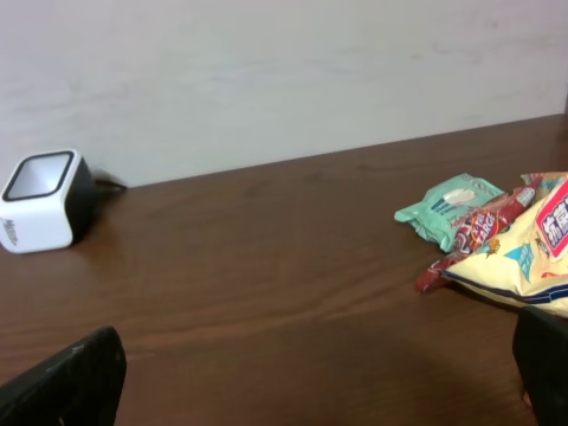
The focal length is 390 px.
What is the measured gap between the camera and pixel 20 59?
20.11 inches

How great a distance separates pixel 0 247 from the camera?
19.39 inches

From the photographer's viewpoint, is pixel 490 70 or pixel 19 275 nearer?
pixel 19 275

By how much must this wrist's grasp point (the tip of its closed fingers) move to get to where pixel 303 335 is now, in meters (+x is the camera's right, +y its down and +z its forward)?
(0.010, 0.064, 0.215)

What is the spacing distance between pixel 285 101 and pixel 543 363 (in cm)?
50.8

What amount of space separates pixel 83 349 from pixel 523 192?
385mm

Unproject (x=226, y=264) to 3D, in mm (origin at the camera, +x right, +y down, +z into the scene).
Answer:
(-58, 53, 401)

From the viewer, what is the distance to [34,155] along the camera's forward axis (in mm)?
521

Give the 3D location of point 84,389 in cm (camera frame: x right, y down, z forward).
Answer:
(-4.1, 3.7, 8.2)

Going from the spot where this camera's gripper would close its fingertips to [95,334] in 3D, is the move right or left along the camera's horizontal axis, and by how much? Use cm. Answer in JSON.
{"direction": "left", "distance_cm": 4.8}

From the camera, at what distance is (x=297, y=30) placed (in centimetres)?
50.2

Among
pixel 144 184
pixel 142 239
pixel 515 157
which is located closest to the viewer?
pixel 142 239

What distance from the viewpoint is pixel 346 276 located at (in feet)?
1.186

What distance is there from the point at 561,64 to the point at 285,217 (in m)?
0.496

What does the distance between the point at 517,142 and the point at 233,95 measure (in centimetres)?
42.7

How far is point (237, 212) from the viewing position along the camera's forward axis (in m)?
0.489

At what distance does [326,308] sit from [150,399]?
150 mm

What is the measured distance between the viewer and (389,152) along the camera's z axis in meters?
0.585

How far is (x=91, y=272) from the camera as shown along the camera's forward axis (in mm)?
418

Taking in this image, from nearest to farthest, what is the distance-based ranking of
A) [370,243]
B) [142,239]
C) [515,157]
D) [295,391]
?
[295,391] < [370,243] < [142,239] < [515,157]

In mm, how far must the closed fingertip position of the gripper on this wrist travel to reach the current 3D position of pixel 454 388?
210

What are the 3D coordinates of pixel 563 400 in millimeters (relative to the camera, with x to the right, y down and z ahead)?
(59, 40, 77)

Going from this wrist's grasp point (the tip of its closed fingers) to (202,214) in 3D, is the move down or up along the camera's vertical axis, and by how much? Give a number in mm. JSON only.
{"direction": "up", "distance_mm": 32}

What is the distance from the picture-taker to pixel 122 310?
363 millimetres

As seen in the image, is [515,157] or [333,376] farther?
[515,157]

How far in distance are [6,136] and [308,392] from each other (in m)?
0.548

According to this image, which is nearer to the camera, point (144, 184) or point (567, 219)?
point (567, 219)
